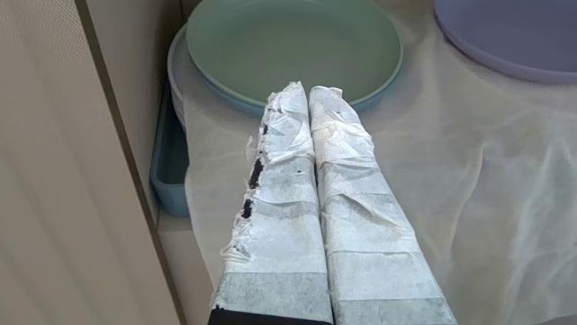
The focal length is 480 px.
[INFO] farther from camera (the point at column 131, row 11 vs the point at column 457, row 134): The point at column 457, row 134
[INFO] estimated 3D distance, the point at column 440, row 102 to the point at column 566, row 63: 130 mm
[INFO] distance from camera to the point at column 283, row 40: 447 mm
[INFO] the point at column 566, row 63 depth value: 433 mm
